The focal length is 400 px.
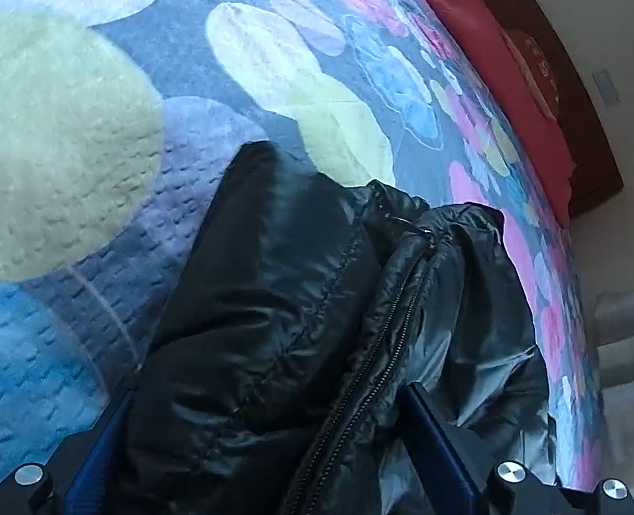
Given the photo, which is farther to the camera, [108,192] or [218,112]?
[218,112]

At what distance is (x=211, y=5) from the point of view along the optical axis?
17.7 cm

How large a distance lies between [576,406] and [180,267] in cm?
80.9

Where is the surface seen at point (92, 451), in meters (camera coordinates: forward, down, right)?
(0.067, 0.041, -0.047)

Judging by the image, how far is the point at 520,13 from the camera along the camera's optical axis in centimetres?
121.6

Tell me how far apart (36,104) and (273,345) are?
0.10 meters

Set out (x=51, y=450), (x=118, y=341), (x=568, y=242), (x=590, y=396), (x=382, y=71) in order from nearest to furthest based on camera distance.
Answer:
(x=51, y=450) → (x=118, y=341) → (x=382, y=71) → (x=590, y=396) → (x=568, y=242)

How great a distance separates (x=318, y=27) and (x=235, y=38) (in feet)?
0.37

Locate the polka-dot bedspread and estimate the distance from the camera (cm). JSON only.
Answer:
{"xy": [7, 147], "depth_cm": 8.5}

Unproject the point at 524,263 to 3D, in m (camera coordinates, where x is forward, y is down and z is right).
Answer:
(0.518, 0.003, 0.300)

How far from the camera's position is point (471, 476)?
0.07 m

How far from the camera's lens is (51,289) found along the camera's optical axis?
8.7 centimetres

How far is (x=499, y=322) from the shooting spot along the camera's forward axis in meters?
0.15

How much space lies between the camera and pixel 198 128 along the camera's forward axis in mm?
143

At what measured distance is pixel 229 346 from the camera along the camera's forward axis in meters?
0.08

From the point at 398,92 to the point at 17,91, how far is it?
32.0 cm

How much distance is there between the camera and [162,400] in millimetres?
76

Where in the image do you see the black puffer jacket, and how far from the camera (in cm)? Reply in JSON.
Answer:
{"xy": [297, 374], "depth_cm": 8.7}

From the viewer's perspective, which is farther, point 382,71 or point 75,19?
point 382,71
